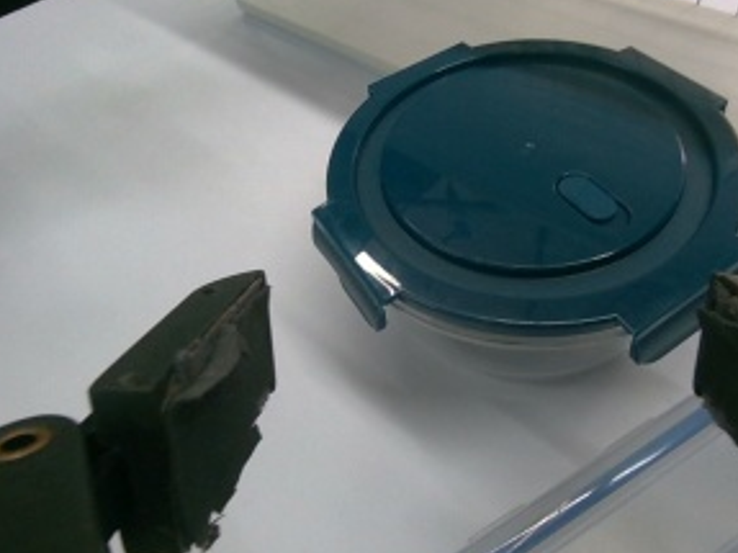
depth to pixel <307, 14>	39 cm
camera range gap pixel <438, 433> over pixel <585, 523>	3 cm
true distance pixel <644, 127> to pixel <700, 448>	12 cm
